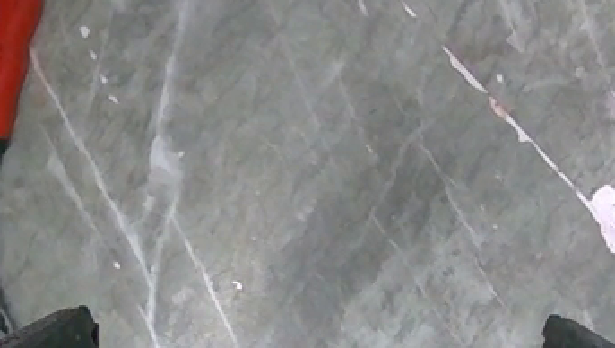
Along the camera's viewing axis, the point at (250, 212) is 31 cm out.
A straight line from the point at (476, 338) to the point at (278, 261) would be 9 cm long.
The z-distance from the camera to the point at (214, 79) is 32 cm.
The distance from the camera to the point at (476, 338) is 30 cm.
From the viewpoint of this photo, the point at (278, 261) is 31 cm away.
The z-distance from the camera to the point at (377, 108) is 31 cm.
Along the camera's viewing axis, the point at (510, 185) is 31 cm out.
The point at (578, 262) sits 30 cm from the camera.
